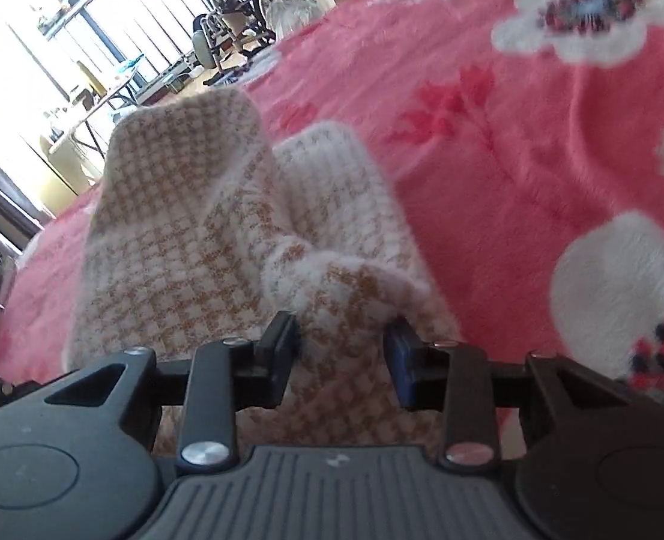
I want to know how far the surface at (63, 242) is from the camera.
about 72.0 cm
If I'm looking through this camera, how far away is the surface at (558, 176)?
about 25.2 cm
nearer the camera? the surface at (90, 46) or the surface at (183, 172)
the surface at (183, 172)
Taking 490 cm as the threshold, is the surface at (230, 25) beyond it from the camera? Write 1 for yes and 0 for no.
0
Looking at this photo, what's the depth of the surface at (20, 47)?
about 205.6 cm
